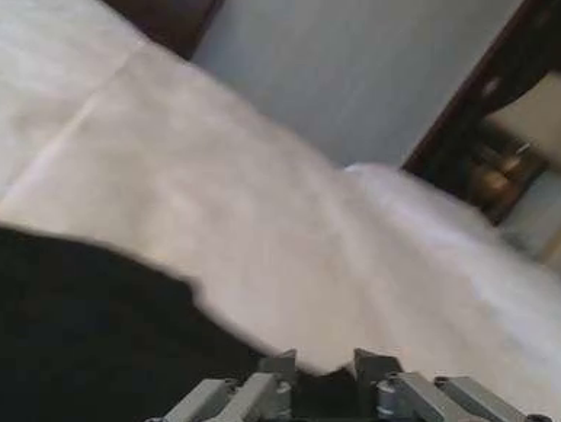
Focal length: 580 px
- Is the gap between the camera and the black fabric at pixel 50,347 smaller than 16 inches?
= Yes.
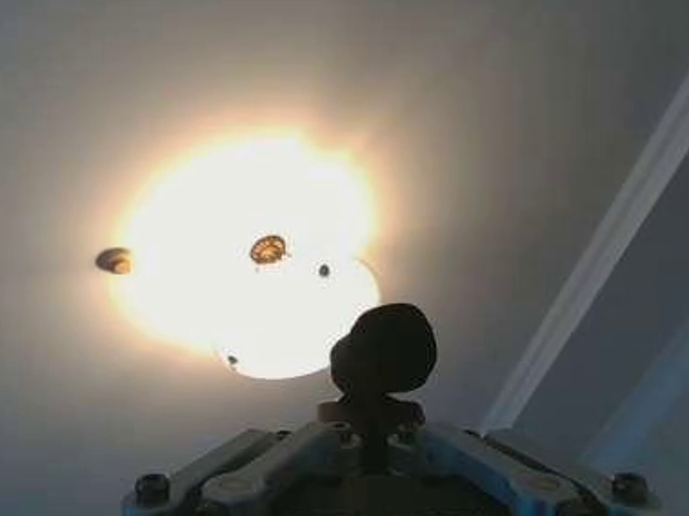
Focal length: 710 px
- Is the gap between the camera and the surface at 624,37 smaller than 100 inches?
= Yes.
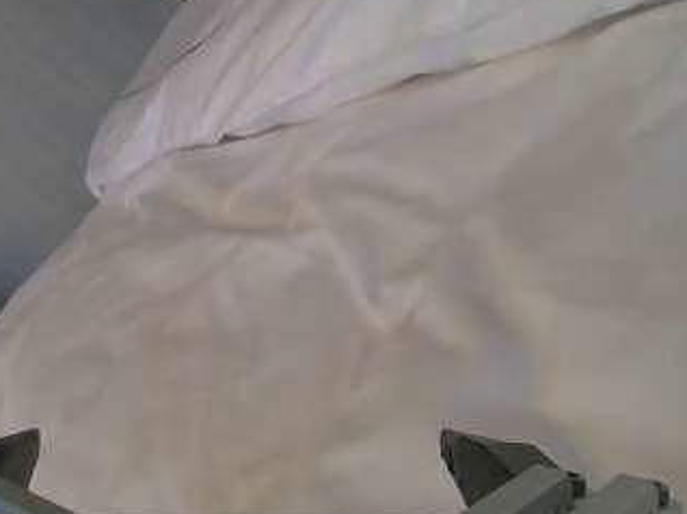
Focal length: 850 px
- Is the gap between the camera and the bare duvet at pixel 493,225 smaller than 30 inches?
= Yes.
